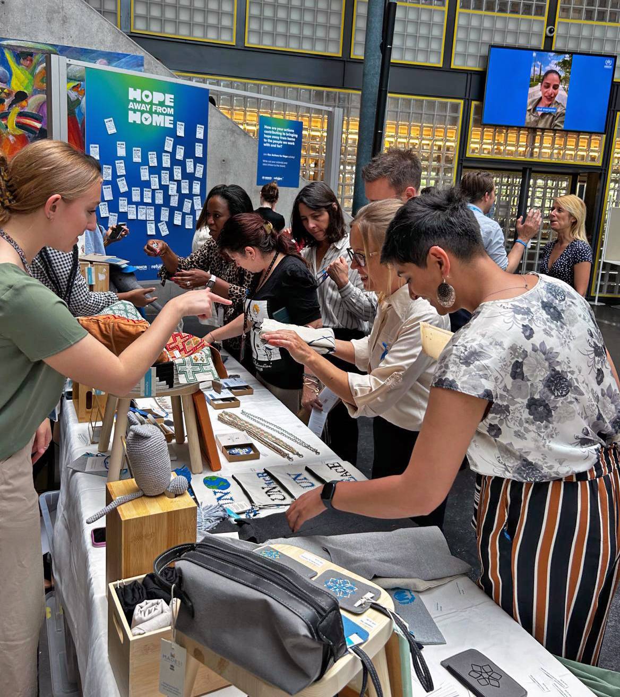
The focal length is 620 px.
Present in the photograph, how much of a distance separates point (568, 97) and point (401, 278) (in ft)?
33.2

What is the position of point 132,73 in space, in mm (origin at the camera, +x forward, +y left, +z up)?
(5059, 1443, 2242)

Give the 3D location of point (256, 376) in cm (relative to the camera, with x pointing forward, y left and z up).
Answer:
(327, 28, -15)

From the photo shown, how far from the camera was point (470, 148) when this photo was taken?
10.6 m

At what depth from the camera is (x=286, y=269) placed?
280 cm

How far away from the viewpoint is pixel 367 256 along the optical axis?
2.07 meters

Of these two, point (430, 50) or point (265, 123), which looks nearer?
point (265, 123)

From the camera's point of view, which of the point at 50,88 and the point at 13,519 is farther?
the point at 50,88

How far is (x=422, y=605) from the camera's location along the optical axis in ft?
4.46

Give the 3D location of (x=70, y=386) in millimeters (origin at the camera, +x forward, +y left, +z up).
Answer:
(2818, 1089, -171)

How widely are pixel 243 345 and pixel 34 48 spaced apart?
16.8 ft

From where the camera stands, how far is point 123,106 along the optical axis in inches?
202

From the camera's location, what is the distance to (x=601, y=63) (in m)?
10.4

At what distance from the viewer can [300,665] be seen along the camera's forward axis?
32.7 inches

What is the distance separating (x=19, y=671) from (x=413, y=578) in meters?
0.96

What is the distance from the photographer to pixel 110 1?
899 centimetres

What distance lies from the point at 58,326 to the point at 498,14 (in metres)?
11.0

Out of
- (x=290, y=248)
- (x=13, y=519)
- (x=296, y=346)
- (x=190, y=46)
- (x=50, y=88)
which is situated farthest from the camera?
(x=190, y=46)

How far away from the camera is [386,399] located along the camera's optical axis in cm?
191

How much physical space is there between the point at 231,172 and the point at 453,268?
6254mm

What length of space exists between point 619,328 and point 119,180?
7151mm

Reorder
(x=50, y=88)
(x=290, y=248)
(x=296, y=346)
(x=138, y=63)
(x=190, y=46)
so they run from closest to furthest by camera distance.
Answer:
(x=296, y=346), (x=290, y=248), (x=50, y=88), (x=138, y=63), (x=190, y=46)

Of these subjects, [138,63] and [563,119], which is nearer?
[138,63]
